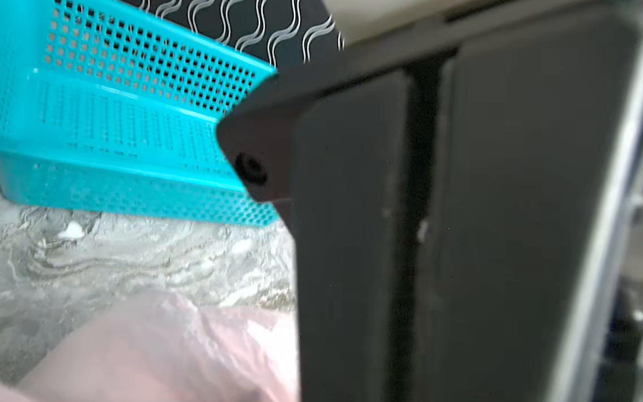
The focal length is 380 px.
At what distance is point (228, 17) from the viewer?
0.587 metres

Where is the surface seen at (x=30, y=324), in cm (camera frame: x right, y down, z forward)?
(-23.2, 9.3, 32.4)

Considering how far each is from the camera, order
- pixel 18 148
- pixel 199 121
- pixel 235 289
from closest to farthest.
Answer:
pixel 18 148
pixel 235 289
pixel 199 121

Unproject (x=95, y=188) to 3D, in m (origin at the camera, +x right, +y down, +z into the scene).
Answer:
(-0.208, -0.011, 0.371)

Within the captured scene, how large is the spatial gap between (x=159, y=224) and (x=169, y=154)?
109 millimetres

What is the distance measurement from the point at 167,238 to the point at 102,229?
6.3cm

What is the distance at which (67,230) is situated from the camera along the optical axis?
387 mm

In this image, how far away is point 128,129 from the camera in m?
0.506

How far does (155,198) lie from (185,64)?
0.222m

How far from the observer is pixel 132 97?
542 mm

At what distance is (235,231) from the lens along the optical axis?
50.3cm

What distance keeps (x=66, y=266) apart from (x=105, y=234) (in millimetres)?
48

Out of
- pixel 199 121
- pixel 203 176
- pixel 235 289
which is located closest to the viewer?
pixel 203 176

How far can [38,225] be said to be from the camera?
376mm

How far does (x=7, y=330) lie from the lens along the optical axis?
0.314 m

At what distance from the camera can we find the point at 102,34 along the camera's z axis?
19.03 inches

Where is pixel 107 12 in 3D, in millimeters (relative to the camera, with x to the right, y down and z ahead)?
(-250, -208, 472)

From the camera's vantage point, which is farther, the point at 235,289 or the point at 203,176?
the point at 235,289

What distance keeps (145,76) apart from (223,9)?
0.491 feet

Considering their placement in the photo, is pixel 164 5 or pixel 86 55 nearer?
pixel 86 55

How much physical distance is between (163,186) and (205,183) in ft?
0.145

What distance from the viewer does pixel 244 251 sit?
491 millimetres
